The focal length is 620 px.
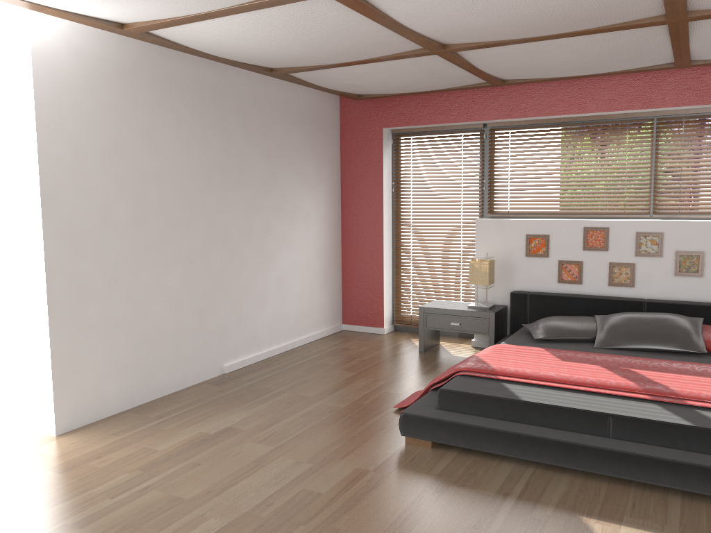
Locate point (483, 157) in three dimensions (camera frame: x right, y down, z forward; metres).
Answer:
(1.23, -1.04, 5.91)

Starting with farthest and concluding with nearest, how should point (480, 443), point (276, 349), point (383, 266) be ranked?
point (383, 266)
point (276, 349)
point (480, 443)

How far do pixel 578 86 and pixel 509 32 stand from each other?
1996mm

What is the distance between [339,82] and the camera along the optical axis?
197 inches

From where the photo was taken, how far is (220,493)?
9.64ft

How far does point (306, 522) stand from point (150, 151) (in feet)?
8.92

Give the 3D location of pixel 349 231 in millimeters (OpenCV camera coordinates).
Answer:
(-62, -368, 6469)

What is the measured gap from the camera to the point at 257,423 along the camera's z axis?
3.86 m

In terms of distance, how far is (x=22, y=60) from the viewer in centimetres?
348

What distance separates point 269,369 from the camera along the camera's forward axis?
16.7 feet

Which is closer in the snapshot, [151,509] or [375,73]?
[151,509]

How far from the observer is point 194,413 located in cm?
406

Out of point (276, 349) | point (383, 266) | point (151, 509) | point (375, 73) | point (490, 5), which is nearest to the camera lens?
point (151, 509)

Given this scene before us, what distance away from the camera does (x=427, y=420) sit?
3.42 metres

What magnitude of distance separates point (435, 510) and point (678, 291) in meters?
3.24

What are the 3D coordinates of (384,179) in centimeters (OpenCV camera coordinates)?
(29, -88, 624)

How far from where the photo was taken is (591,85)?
17.0 ft

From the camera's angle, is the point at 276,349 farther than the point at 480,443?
Yes

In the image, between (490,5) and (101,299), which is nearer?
(490,5)

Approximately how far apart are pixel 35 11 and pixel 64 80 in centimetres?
38

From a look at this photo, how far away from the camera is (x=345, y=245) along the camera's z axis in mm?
6511

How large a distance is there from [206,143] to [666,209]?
3801mm

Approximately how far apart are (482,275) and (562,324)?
0.93m
